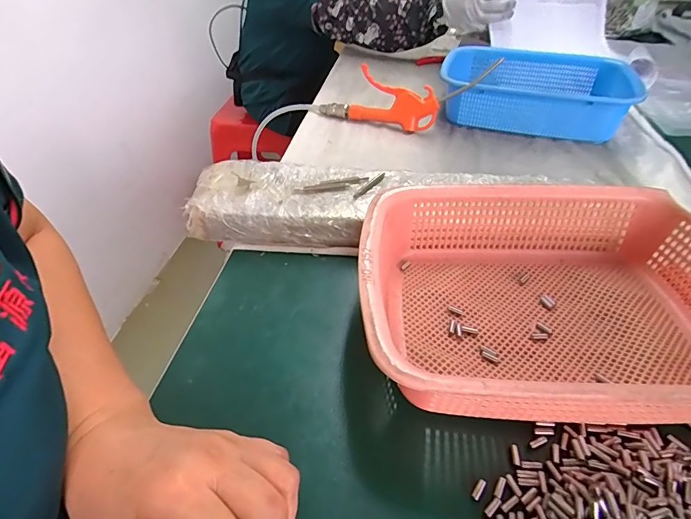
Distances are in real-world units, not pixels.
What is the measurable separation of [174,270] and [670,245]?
1.570 metres

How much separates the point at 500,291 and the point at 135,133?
143.2 cm

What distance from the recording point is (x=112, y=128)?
1.430 m

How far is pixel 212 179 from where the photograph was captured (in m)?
0.467

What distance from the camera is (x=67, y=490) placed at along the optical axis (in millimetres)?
211

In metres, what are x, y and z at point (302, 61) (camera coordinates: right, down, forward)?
(-0.111, -0.512, 1.077)

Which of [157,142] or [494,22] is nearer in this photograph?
[494,22]

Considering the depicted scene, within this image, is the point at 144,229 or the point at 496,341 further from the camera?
the point at 144,229

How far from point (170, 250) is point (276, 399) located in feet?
4.426

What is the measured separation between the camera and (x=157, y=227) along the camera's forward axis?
4.926 ft

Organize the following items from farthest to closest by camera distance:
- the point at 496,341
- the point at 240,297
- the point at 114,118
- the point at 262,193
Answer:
the point at 114,118
the point at 262,193
the point at 240,297
the point at 496,341

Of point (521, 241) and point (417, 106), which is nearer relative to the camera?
point (521, 241)

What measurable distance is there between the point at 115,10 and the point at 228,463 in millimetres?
1547

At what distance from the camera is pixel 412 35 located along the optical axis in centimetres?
85.8

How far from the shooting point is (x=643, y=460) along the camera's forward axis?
0.868 feet

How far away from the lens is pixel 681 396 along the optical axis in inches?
8.90

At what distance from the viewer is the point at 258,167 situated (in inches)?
18.99

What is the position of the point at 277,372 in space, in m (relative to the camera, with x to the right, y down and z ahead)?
(-0.054, 0.089, 0.328)

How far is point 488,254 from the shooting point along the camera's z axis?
41.8cm

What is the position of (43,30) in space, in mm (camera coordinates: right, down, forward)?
(-953, -723, 1314)

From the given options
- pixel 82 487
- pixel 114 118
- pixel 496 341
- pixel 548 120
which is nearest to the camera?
pixel 82 487

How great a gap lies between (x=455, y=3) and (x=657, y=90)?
0.425 meters

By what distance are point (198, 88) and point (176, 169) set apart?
0.281 m
